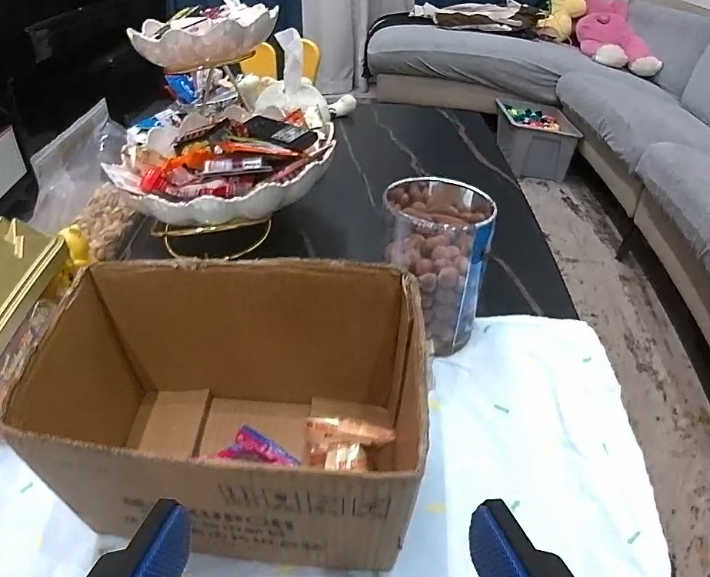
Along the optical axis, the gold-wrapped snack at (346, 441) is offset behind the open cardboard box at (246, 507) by 10 centimeters.
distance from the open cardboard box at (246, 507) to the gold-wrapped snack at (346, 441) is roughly 11 centimeters
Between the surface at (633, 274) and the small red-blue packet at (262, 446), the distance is 129 centimeters.
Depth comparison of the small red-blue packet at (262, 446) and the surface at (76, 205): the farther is the surface at (76, 205).
